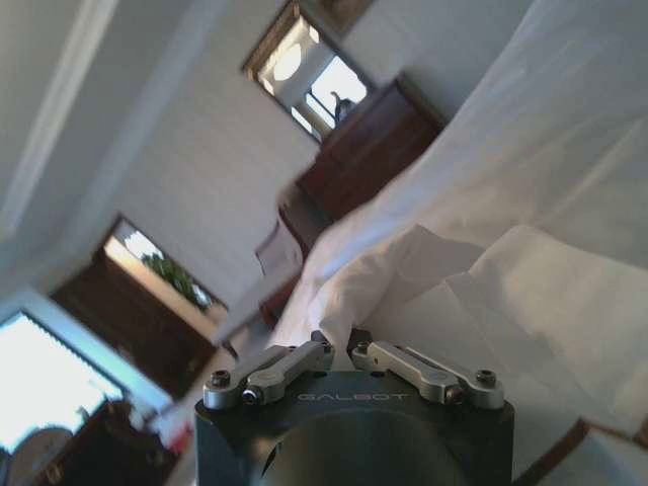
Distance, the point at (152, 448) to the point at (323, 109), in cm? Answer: 311.7 centimetres
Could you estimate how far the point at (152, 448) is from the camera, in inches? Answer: 123.4 inches
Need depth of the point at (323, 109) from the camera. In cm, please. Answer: 340.2 centimetres
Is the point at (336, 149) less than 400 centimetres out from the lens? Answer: Yes
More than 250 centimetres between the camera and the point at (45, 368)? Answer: Yes
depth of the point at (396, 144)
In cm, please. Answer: 294.1 centimetres
